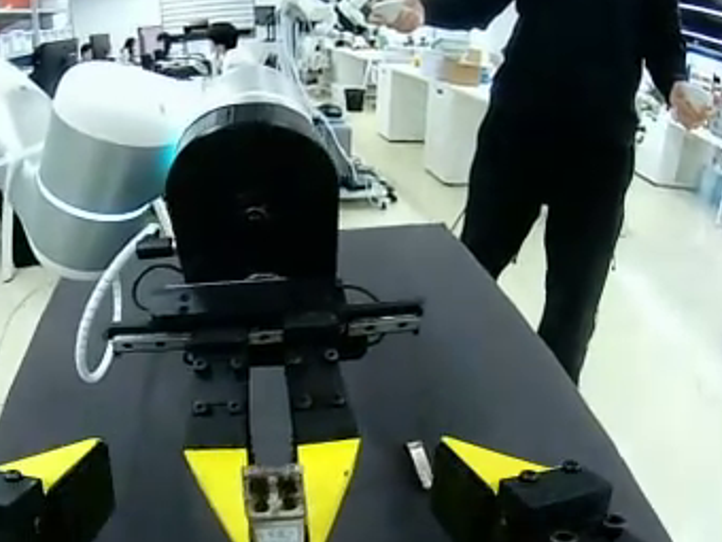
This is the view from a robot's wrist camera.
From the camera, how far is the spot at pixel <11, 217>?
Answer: I'd say 1.87 m.
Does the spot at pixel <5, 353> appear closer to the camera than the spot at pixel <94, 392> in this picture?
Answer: no
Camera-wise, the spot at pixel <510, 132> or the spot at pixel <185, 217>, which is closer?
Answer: The closer one is the spot at pixel <185, 217>.
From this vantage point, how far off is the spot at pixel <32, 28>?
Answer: Somewhere near 4.16 m.
